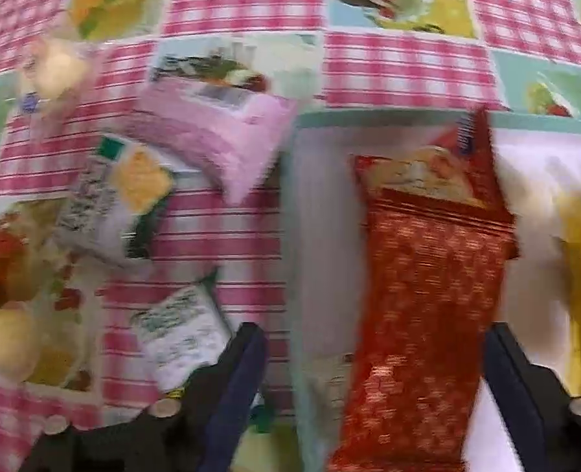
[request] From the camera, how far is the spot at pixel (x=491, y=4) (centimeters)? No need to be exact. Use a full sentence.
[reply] From where the picture was taken, the spot at pixel (x=491, y=4) is about 27 cm away.
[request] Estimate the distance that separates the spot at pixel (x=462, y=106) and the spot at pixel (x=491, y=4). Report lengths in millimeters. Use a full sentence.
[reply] distance from the spot at pixel (x=462, y=106) to the spot at pixel (x=491, y=4) is roughly 129 mm
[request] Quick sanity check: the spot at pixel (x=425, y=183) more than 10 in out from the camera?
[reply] no
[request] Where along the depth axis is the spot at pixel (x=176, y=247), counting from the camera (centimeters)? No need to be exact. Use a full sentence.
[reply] From the lens, the spot at pixel (x=176, y=247) is about 21 cm away.
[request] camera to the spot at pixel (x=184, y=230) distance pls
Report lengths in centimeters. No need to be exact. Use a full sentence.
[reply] The distance between the lens and the spot at pixel (x=184, y=230) is 21 cm.
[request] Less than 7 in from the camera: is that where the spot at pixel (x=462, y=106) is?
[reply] no
